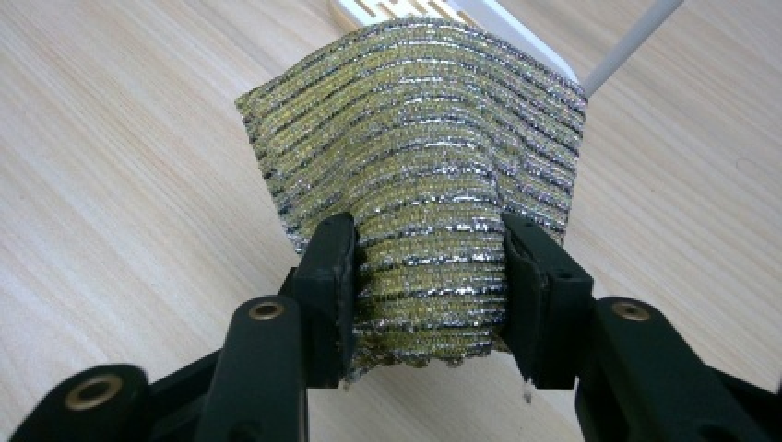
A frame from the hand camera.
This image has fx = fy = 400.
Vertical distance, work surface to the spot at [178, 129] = 0.0 centimeters
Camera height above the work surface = 18.4 centimeters
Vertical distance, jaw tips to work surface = 7.8 centimeters
